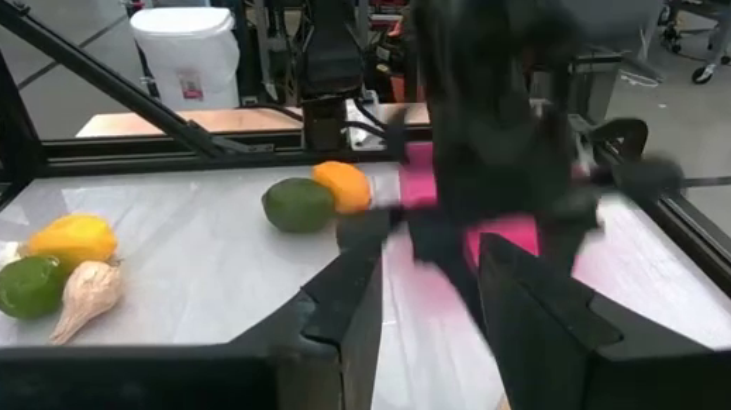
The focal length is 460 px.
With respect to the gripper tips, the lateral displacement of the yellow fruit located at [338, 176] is 66 millimeters to the left.
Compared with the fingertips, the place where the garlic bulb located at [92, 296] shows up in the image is lower.
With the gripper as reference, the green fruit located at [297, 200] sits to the left.
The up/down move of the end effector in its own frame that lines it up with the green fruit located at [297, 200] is 131 millimeters down.
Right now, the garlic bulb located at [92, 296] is 362 millimeters from the gripper tips.
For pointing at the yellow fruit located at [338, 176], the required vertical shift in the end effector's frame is down.
